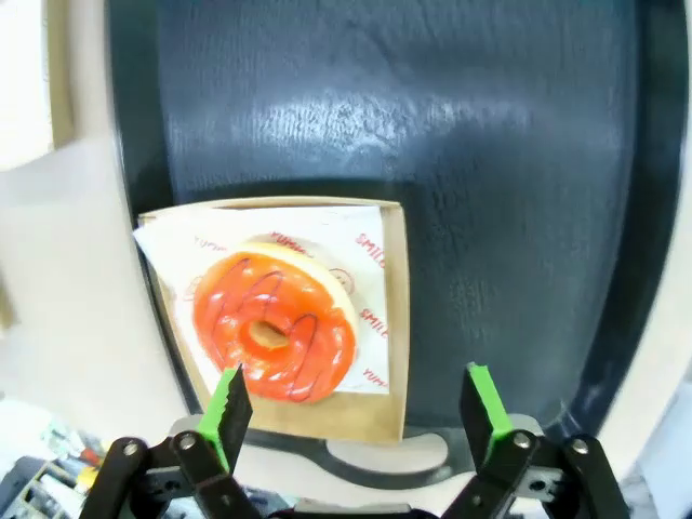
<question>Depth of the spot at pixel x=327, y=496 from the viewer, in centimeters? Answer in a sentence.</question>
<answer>The camera sees the spot at pixel x=327, y=496 at a depth of 32.3 centimeters.</answer>
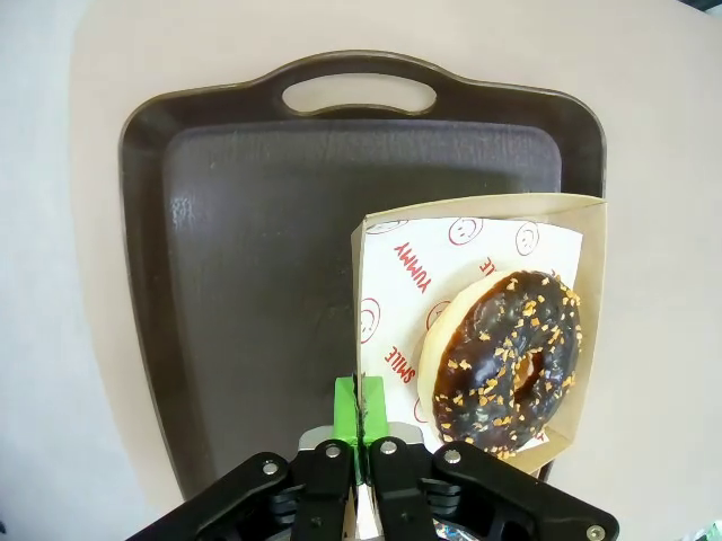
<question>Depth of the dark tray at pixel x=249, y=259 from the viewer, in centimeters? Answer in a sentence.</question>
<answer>The camera sees the dark tray at pixel x=249, y=259 at a depth of 24.8 centimeters.</answer>
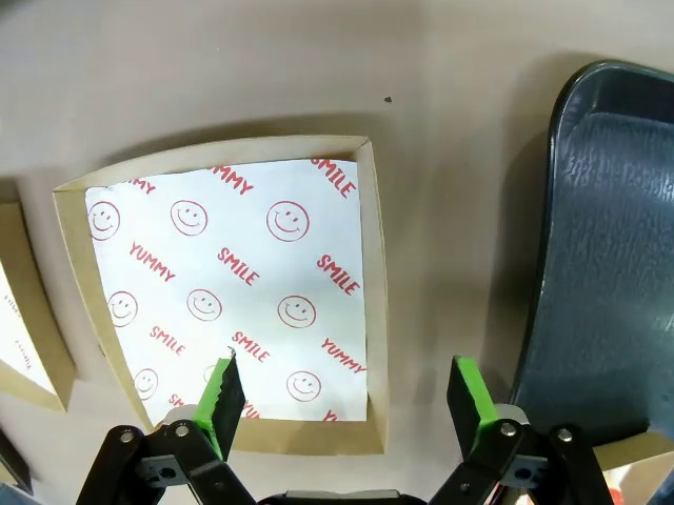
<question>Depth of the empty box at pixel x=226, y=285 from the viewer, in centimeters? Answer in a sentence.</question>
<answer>The camera sees the empty box at pixel x=226, y=285 at a depth of 16.8 centimeters.</answer>
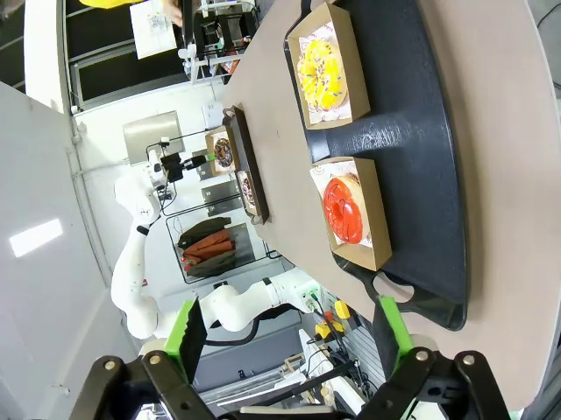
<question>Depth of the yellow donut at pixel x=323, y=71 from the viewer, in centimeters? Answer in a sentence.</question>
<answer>The camera sees the yellow donut at pixel x=323, y=71 at a depth of 35.4 centimeters.</answer>
